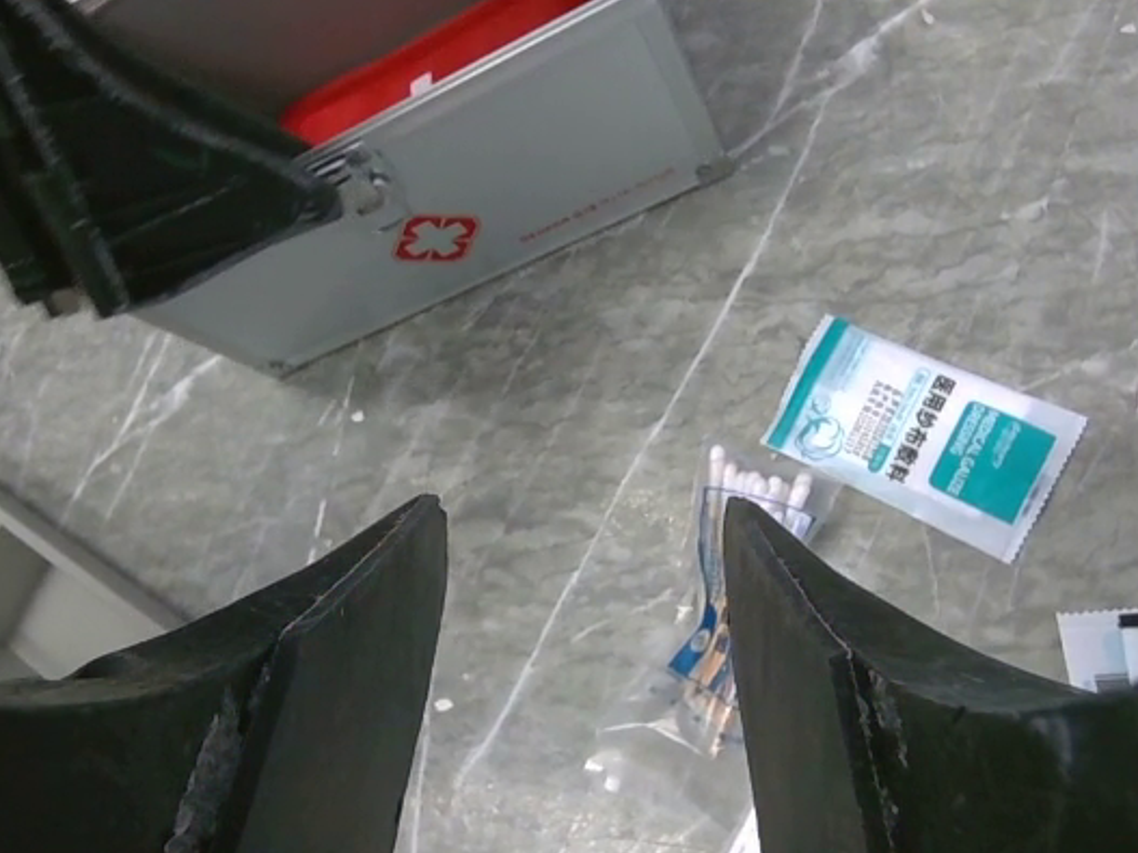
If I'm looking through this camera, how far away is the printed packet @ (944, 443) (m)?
I'd say 0.309 m.
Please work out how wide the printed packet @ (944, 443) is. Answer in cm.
5.6 cm wide.
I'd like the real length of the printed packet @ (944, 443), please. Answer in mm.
100 mm, roughly.
